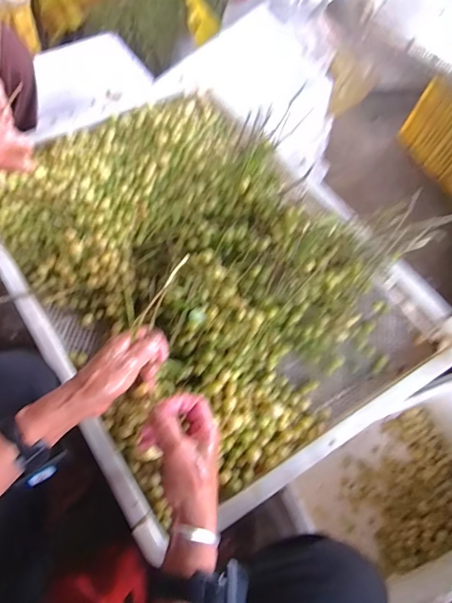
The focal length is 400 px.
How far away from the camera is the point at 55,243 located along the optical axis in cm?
68.3

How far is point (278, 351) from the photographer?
0.637m

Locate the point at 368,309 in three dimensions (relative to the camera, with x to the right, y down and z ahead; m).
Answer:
(0.241, 0.023, 0.716)

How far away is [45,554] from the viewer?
2.202ft

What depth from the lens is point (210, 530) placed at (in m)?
0.368

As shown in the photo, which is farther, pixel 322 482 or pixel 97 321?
pixel 322 482

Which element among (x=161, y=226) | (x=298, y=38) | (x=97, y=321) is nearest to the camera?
(x=97, y=321)

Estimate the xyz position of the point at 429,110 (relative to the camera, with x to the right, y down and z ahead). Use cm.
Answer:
(57.1, -52.8, 127.7)

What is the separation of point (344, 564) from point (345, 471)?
18.76 inches

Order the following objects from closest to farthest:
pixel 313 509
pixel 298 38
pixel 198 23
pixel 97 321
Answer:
pixel 97 321
pixel 313 509
pixel 298 38
pixel 198 23

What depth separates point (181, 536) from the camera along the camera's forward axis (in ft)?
1.216

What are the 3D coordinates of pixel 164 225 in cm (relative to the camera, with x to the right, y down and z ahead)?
(-11.4, -12.8, 72.2)

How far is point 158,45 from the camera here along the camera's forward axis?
1.394 meters

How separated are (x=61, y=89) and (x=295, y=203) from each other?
910 mm

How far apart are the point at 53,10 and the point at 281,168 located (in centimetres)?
126.5

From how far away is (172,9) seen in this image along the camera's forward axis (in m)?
1.338

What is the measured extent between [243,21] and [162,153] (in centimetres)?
59.0

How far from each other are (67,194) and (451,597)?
90.3cm

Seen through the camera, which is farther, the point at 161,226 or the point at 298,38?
the point at 298,38

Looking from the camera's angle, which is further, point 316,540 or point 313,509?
point 313,509

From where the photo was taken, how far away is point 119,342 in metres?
0.451

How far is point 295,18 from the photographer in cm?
119.1

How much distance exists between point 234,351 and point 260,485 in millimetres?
191
